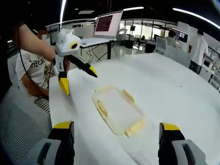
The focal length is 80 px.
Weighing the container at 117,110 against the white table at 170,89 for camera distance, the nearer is the container.
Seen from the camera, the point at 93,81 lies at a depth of 14.9 inches.
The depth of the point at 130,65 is 21.2 inches.
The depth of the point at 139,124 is 7.8 inches.
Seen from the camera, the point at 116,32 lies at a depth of 21.1 inches.
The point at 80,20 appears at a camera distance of 161.0 inches.
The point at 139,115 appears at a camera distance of 9.0 inches.
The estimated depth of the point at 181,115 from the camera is 8.0 inches.
